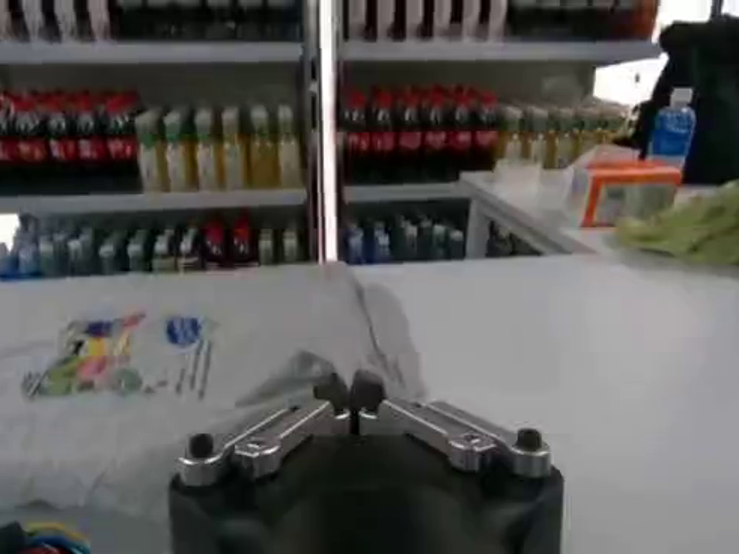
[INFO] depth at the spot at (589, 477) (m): 0.32
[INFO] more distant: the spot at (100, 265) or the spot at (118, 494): spot at (100, 265)
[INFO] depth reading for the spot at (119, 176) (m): 1.29
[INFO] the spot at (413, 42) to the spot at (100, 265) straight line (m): 1.03
